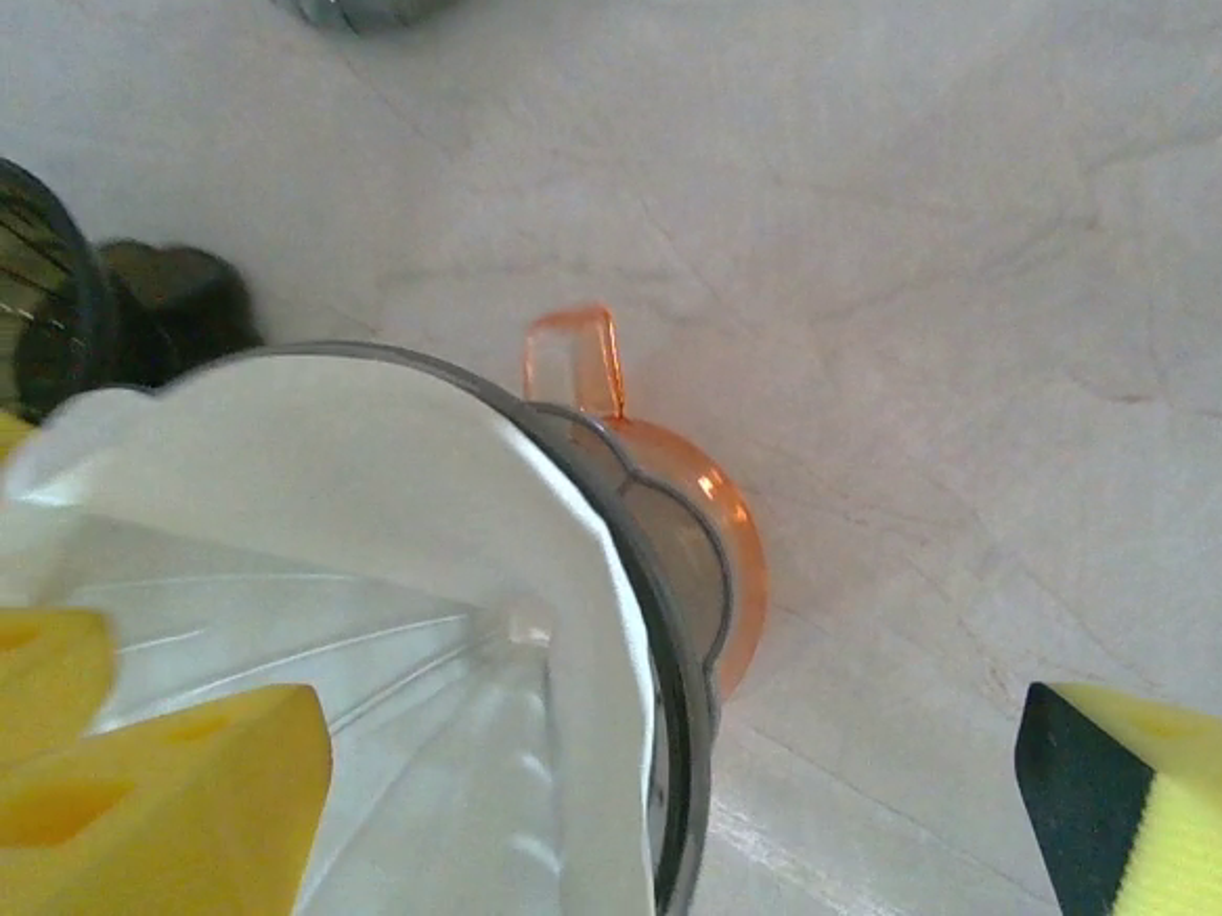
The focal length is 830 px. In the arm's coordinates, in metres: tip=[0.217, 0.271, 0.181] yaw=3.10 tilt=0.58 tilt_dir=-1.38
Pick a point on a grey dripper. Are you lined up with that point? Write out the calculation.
Grey dripper: pixel (682, 751)
Spot straight below the gripper: (677, 720)
Offset right in the image ≈ 0.000 m
Offset up in the image ≈ -0.004 m
Image right, in the arm's axes = (cos(yaw), sin(yaw)) = (cos(3.10), sin(3.10)) = (-0.999, 0.042)
Image up, in the arm's axes = (-sin(yaw), cos(yaw)) = (-0.042, -0.999)
Move = offset right × image right + offset up × image up = 0.000 × (-0.999, 0.042) + (-0.004) × (-0.042, -0.999) = (0.000, 0.004) m
Goal = tip + move = (0.217, 0.271) + (0.000, 0.004) = (0.217, 0.275) m
Distance to move = √(0.000² + 0.004²) = 0.004 m
Lined up (within 0.02 m)? 0.004 < 0.02, so yes
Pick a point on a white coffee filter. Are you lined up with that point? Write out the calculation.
White coffee filter: pixel (359, 455)
Spot straight below the gripper: (677, 720)
Offset right in the image ≈ -0.045 m
Offset up in the image ≈ 0.032 m
Image right, in the arm's axes = (cos(yaw), sin(yaw)) = (cos(3.10), sin(3.10)) = (-0.999, 0.042)
Image up, in the arm's axes = (-sin(yaw), cos(yaw)) = (-0.042, -0.999)
Move = offset right × image right + offset up × image up = -0.045 × (-0.999, 0.042) + 0.032 × (-0.042, -0.999) = (0.044, -0.034) m
Goal = tip + move = (0.217, 0.271) + (0.044, -0.034) = (0.261, 0.237) m
Distance to move = √(0.044² + (-0.034)²) = 0.056 m
Lined up (within 0.02 m)? 0.056 ≥ 0.02, so no
